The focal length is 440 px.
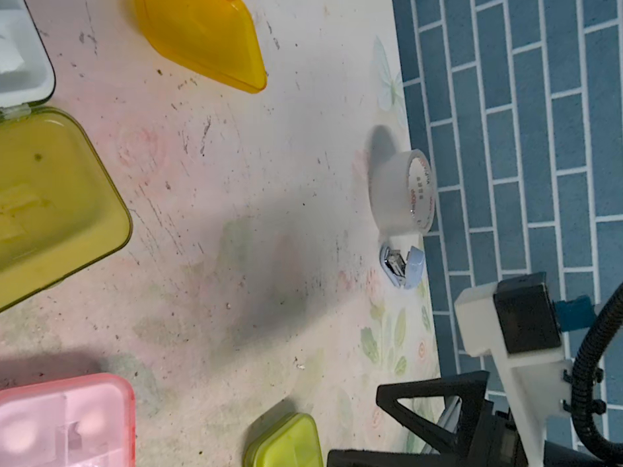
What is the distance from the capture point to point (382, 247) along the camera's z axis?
20.42 inches

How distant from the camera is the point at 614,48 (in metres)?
0.53

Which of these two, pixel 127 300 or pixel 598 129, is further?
pixel 598 129

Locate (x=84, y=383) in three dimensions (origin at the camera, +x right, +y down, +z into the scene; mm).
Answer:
(-108, 67, 215)

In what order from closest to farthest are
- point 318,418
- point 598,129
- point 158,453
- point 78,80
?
point 78,80 < point 158,453 < point 318,418 < point 598,129

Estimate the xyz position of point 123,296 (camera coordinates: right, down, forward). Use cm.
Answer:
(-10.4, 3.4, 25.4)

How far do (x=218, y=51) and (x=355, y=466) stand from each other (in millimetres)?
255

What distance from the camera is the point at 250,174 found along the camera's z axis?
343mm

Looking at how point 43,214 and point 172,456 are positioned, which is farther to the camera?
point 172,456

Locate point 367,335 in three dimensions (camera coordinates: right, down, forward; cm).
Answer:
(6.2, 10.5, 47.7)

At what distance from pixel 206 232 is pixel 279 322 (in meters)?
0.10

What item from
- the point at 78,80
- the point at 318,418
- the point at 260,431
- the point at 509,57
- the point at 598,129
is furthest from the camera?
the point at 509,57

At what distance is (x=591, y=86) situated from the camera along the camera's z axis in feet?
1.79

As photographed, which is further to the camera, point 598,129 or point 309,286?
point 598,129

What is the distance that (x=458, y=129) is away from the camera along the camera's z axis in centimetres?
64.5

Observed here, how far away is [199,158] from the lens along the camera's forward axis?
304 mm

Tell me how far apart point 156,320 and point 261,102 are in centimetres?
17.9

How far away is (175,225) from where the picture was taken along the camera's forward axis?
0.936ft

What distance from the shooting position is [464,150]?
647mm

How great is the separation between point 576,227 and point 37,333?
2.019 ft

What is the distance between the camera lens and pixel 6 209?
0.676ft

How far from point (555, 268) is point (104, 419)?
0.59 m

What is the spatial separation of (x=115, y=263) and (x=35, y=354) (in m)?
0.06
